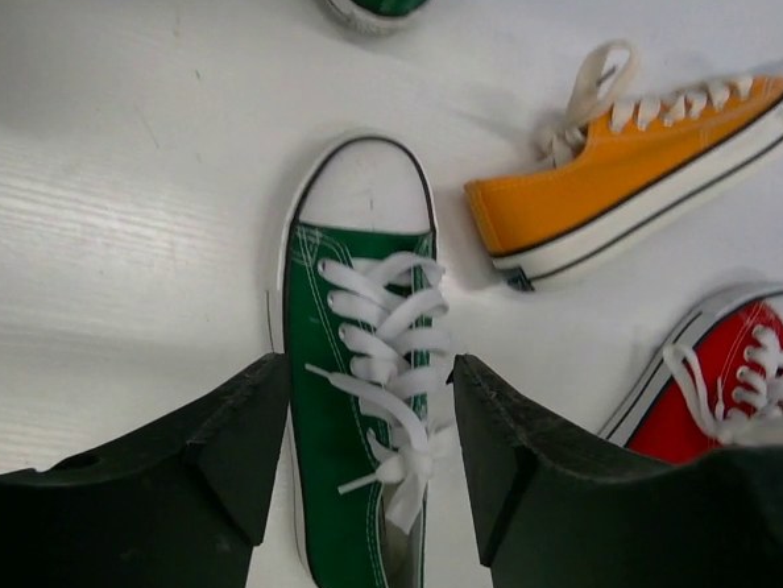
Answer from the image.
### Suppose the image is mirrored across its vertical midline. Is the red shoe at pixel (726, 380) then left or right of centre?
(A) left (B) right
A

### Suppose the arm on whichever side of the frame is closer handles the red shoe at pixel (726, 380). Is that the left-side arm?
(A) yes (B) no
B

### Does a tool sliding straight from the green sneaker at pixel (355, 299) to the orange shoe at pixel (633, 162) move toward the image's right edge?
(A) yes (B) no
A

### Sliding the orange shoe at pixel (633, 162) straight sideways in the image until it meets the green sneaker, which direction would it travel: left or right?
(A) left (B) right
A

